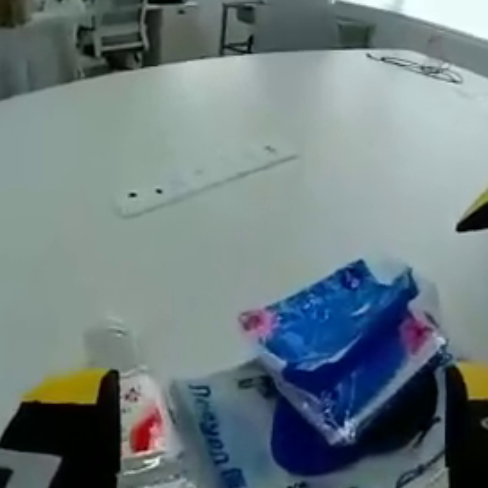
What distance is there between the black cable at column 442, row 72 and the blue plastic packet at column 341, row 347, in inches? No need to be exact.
61 in or so.
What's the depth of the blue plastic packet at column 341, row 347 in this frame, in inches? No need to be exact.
The depth is 9 in.
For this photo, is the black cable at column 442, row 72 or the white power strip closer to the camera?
The white power strip.
